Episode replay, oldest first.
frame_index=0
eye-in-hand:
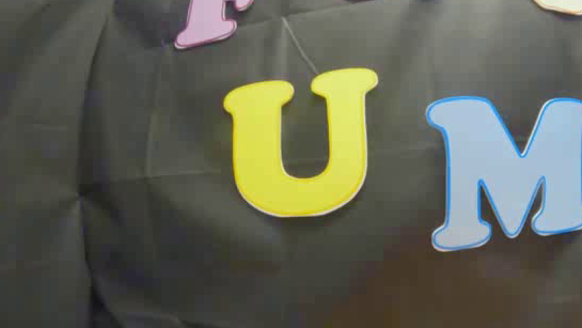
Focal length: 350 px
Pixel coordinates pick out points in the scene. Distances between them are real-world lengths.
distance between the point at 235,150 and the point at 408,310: 537 mm
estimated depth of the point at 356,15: 735 mm
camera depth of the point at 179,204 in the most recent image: 790 mm
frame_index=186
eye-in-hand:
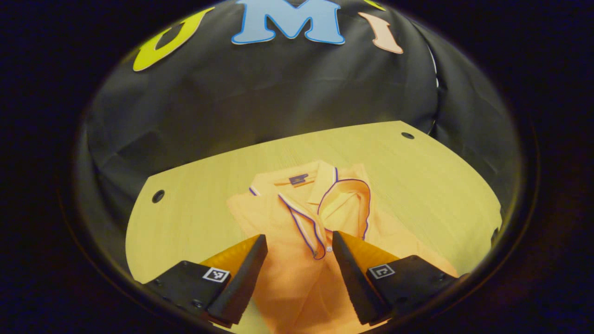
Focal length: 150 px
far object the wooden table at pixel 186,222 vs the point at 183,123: the point at 183,123
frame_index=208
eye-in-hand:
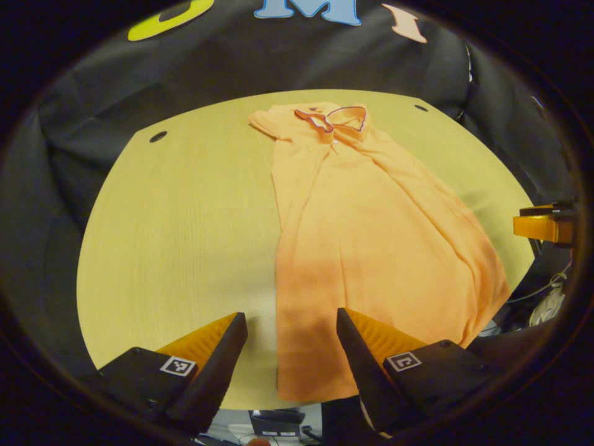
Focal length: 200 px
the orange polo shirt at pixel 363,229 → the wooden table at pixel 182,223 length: 229 mm
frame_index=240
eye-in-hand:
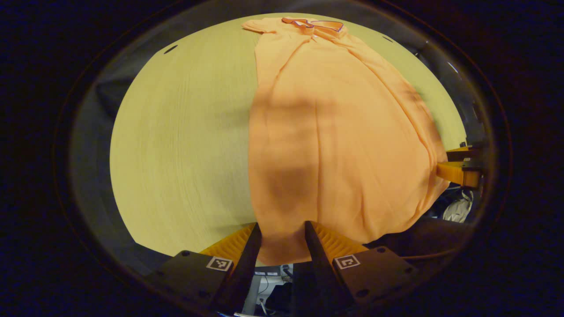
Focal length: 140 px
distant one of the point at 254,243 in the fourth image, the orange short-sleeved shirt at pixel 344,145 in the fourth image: the orange short-sleeved shirt at pixel 344,145 in the fourth image
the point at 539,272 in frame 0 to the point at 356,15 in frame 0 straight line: 785 mm
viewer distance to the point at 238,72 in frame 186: 301 mm
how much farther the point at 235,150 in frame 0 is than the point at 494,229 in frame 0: 184 mm
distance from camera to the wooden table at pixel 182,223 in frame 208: 230 mm
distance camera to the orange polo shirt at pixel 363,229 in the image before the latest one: 225 mm
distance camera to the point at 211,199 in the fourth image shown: 132 mm
